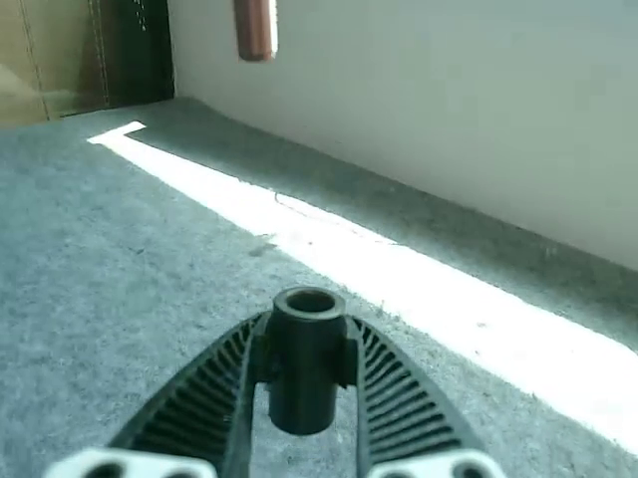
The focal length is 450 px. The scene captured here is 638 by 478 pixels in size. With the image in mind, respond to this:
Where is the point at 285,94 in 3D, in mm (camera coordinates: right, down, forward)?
(-61, -197, 610)

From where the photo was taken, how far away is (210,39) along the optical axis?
662 mm

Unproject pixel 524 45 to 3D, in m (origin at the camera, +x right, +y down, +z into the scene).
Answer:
(0.175, -0.175, 0.406)

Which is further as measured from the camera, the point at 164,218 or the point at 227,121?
the point at 227,121

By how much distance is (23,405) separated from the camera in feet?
0.801

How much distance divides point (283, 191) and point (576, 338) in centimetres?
30.8

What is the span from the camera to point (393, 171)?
21.51 inches

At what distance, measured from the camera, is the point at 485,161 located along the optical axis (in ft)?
1.545

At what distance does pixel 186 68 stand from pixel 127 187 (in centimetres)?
33.5

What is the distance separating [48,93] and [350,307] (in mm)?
568

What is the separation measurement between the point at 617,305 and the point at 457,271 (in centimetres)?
13.0

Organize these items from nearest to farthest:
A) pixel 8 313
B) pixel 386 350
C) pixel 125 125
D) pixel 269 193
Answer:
1. pixel 386 350
2. pixel 8 313
3. pixel 269 193
4. pixel 125 125

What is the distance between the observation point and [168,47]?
0.723 m

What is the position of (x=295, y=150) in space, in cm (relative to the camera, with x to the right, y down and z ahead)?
(-4.6, -11.8, 59.7)

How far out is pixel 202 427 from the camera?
83mm

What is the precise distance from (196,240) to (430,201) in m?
0.257

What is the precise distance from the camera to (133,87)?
27.87 inches

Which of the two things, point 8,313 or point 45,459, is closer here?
point 45,459

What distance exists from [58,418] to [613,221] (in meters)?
0.457

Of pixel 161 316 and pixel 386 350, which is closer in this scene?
pixel 386 350

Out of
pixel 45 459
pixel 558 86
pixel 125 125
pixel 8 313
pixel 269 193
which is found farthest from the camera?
pixel 125 125

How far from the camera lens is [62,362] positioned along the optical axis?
0.889 feet

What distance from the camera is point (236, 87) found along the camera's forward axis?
0.664 m
